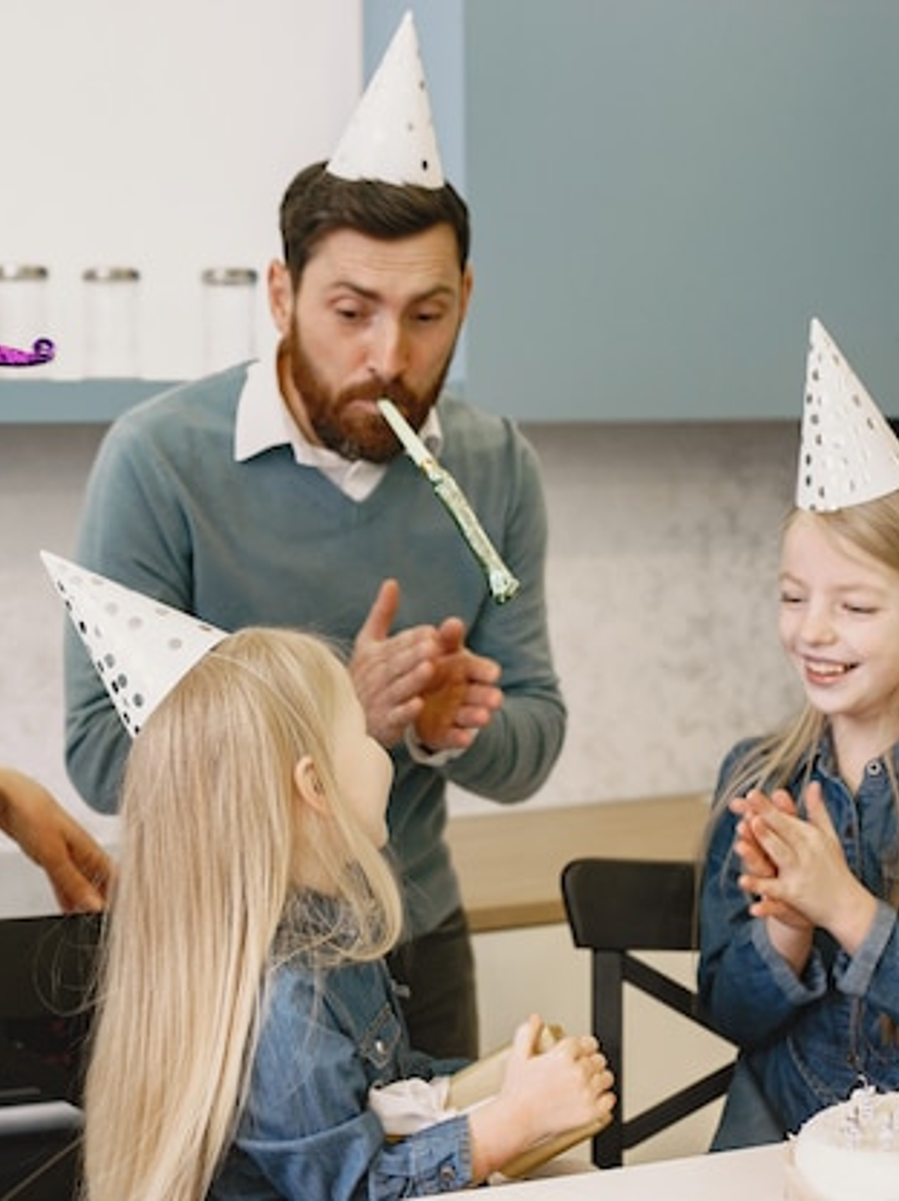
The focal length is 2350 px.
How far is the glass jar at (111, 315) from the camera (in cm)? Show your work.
Endpoints: (111, 266), (111, 378)
Actual size ≈ 13.8 cm
Apparent size = 378 − 266 = 112 px
Depth = focal length × actual size ÷ apparent size = 2350 × 13.8 ÷ 112 = 289.6 cm
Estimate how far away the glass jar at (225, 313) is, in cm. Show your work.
Endpoints: (227, 266), (234, 365)
Actual size ≈ 12.5 cm
Apparent size = √((234 − 227)² + (365 − 266)²) = 99 px
Depth = focal length × actual size ÷ apparent size = 2350 × 12.5 ÷ 99 = 296.7 cm
